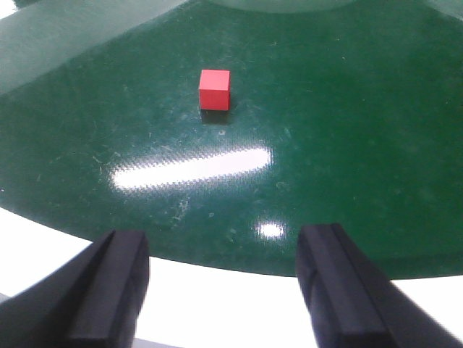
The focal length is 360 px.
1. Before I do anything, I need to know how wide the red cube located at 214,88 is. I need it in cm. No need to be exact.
4 cm or so.
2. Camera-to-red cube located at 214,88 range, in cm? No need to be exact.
Roughly 42 cm.
